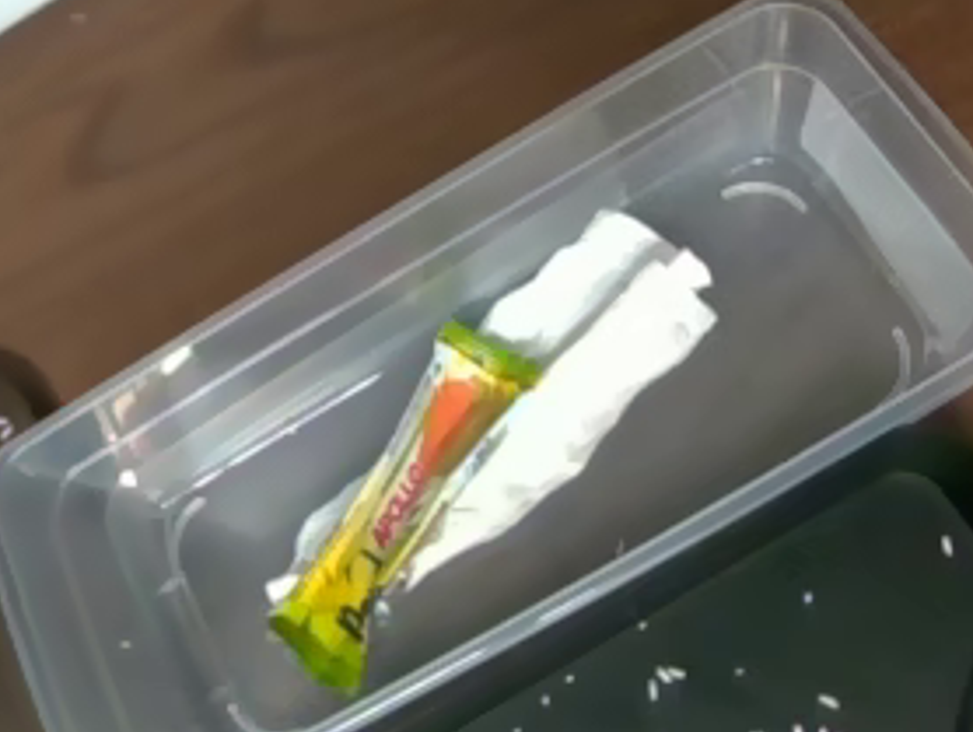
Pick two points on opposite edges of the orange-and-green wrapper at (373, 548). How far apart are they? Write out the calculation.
True size ≈ 13.4 cm
Edges: (305, 668), (491, 343)
Size in pixels = √((491 − 305)² + (668 − 343)²) = 374 px
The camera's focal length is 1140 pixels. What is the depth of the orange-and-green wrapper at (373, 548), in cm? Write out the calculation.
Distance from the camera = focal length × true size / size in pixels = 1140 × 13.4 / 374 = 40.8 cm
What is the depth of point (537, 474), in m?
0.408
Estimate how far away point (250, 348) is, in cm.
40.9
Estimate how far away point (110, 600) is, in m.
0.405
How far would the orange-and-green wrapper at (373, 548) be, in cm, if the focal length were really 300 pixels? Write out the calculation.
Distance from the camera = focal length × true size / size in pixels = 300 × 13.4 / 374 = 10.7 cm
